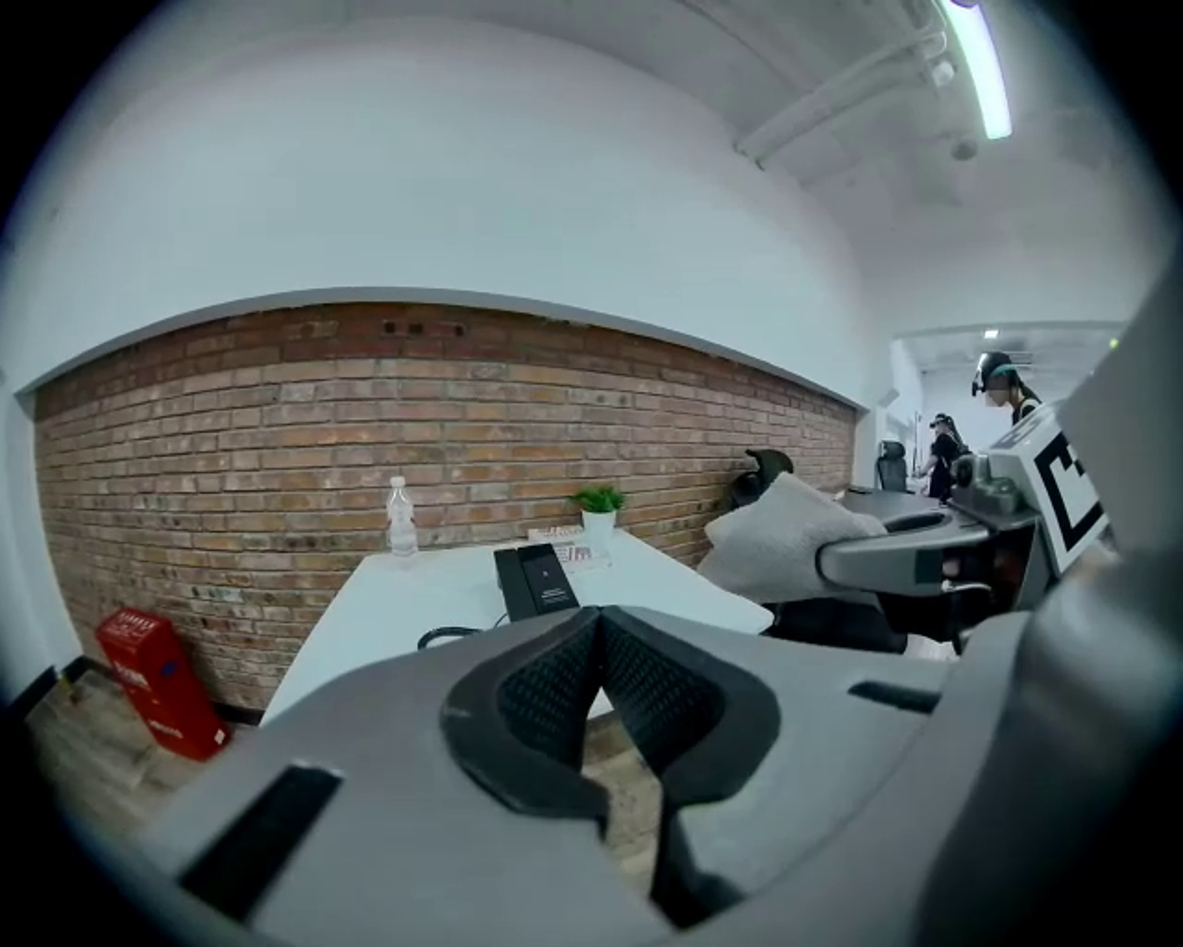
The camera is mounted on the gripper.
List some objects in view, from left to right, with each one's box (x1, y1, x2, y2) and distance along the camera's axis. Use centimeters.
clear plastic bottle: [386, 475, 418, 562], 57.9 cm
potted green plant: [571, 485, 625, 551], 83.3 cm
black office chair: [730, 449, 795, 509], 109.0 cm

